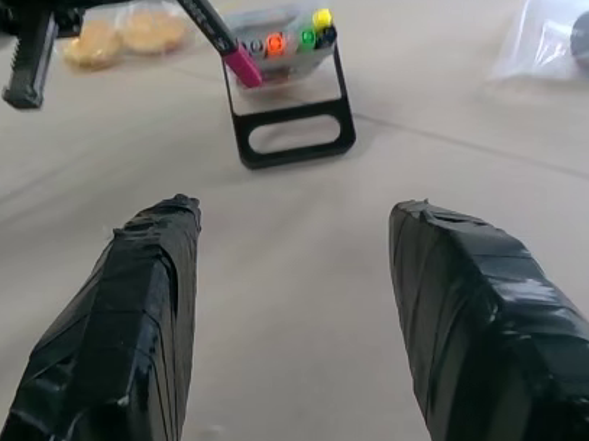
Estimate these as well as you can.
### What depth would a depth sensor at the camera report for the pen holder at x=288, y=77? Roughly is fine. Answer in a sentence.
Judging by eye, the pen holder at x=288, y=77 is 36cm from the camera.

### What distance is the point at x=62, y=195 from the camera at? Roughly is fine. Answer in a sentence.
From the lens, the point at x=62, y=195 is about 37cm away.

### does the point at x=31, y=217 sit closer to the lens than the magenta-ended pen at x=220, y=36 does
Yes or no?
no

